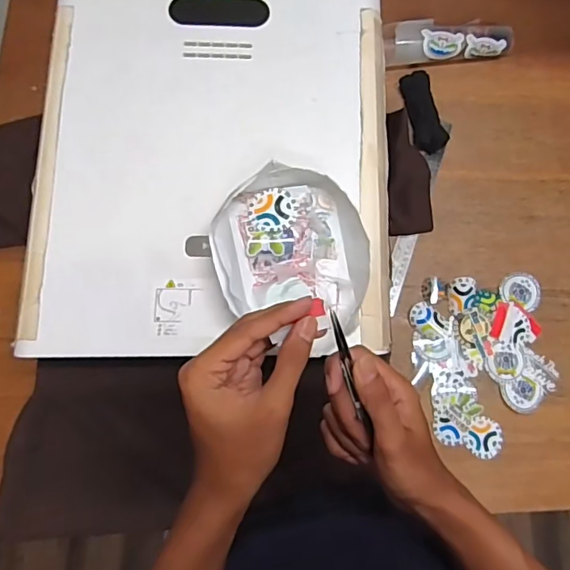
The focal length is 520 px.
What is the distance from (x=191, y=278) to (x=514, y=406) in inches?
18.69

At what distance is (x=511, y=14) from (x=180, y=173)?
0.63 metres

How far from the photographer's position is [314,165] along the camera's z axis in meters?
0.61

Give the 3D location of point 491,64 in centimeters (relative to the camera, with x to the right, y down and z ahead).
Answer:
(33.9, -36.4, 79.6)

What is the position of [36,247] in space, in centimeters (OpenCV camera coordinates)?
(-27.3, -4.4, 60.3)

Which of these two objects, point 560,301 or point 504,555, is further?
point 560,301

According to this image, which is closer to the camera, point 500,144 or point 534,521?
point 500,144

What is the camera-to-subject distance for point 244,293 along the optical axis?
1.845 feet

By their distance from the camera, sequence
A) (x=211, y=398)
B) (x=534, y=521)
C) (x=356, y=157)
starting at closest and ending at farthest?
1. (x=211, y=398)
2. (x=356, y=157)
3. (x=534, y=521)

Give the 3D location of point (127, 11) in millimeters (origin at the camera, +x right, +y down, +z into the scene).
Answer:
(-193, -339, 637)

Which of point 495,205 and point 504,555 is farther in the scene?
point 495,205

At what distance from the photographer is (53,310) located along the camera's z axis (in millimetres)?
590

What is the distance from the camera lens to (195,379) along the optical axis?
1.146 feet

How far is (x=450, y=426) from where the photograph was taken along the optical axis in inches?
27.84

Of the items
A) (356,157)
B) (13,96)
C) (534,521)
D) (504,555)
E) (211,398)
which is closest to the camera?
(211,398)

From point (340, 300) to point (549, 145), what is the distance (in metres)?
0.47

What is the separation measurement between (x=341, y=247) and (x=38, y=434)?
16.86 inches

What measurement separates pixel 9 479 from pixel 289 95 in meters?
0.58

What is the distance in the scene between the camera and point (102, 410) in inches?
26.70

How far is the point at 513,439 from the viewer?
713mm

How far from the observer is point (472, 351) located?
719 mm

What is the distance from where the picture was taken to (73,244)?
0.60 metres

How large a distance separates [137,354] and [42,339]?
0.10m
